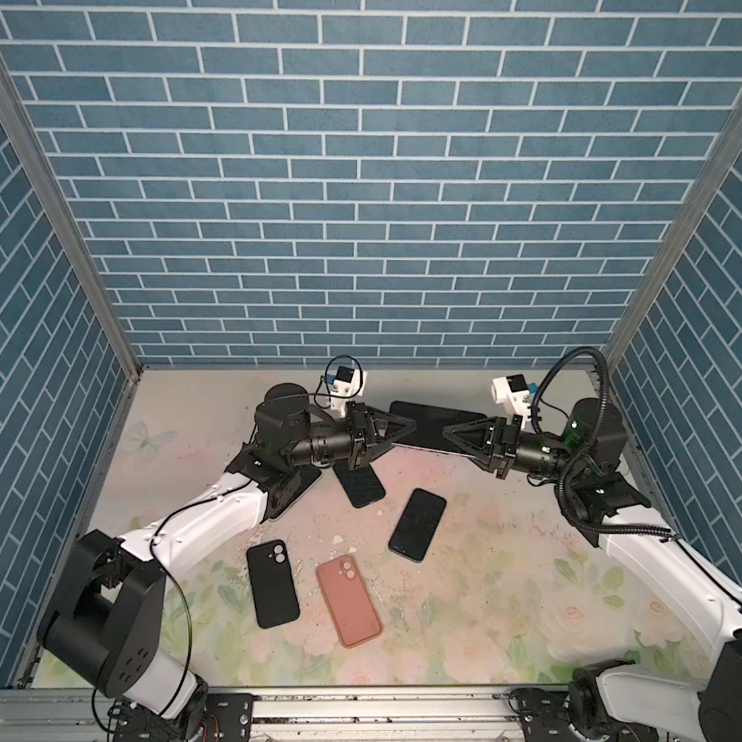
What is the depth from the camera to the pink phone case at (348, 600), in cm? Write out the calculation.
Real size ≈ 15.1 cm
Opposite edges: (333, 559), (364, 642)
Apparent size = √((364 − 333)² + (642 − 559)²) = 89 px
Focal length ≈ 500 px
Distance from the camera = focal length × real size ÷ apparent size = 500 × 15.1 ÷ 89 = 84.8 cm
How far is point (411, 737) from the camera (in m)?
0.741
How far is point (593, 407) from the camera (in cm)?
62.0
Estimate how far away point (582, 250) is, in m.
1.029
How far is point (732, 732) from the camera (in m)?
0.429
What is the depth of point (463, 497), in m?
1.008
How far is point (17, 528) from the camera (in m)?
0.833
